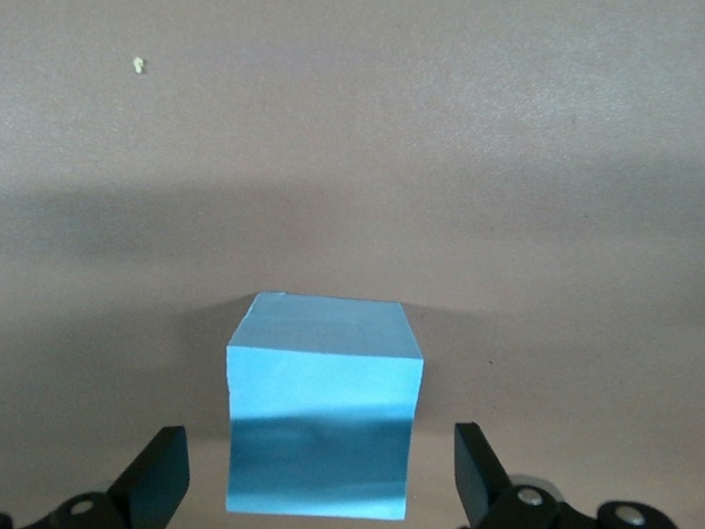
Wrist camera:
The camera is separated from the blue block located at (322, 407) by 14 cm.
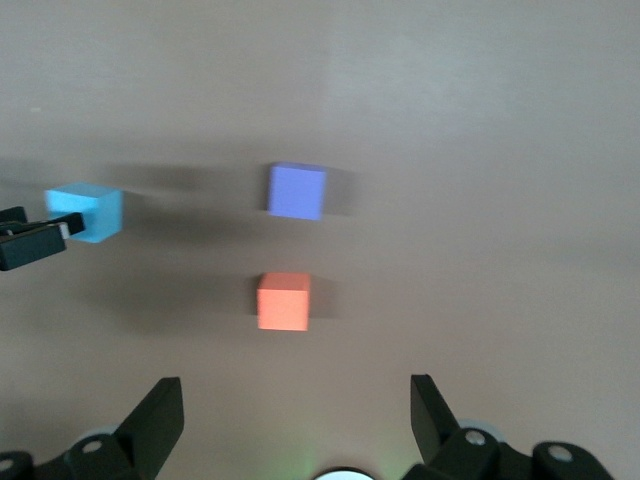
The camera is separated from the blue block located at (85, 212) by 48 cm.
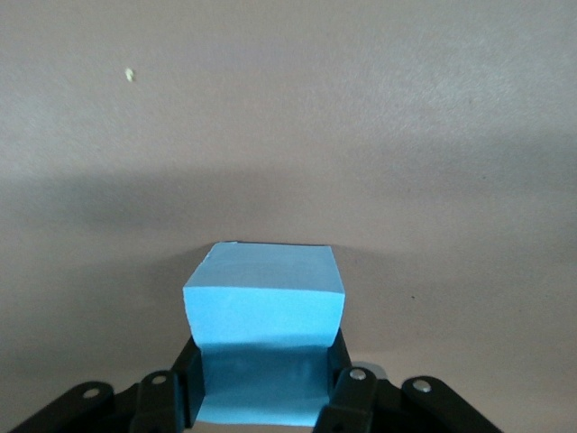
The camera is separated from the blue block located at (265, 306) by 13 cm.
